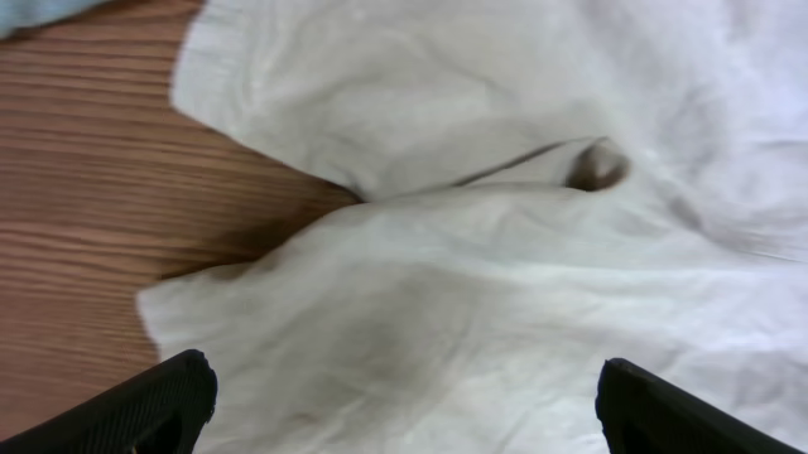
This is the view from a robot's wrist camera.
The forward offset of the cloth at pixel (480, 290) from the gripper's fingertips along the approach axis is 120 millimeters.
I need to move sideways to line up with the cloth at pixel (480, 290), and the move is 42 millimeters to the right.
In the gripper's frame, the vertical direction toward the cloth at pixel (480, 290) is down.
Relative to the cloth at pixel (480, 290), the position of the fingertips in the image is lower.
